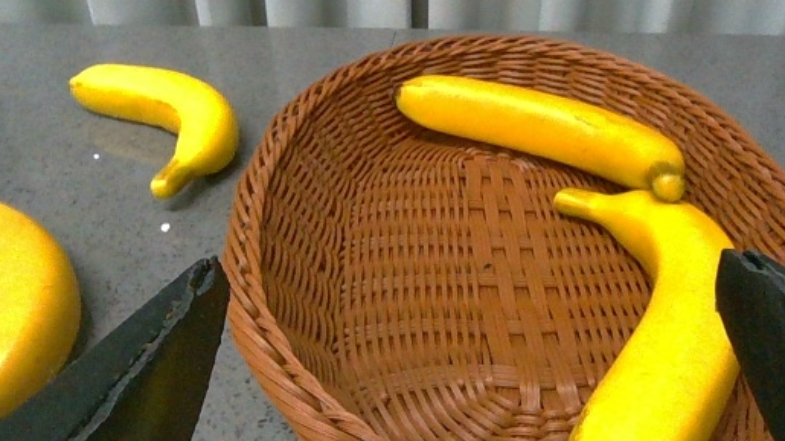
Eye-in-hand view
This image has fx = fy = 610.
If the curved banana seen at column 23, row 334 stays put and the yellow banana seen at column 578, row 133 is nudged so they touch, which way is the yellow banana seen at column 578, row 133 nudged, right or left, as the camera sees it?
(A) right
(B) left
(B)
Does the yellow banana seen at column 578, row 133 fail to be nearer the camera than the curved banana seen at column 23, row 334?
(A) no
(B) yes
(B)
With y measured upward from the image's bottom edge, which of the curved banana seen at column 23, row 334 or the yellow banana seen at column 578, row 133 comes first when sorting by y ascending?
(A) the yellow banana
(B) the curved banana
(B)
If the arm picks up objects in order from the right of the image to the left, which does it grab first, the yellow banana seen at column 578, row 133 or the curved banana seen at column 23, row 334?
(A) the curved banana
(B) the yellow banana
(B)
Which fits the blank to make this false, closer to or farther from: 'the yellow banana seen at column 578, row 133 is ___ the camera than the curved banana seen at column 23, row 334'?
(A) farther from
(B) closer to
(B)
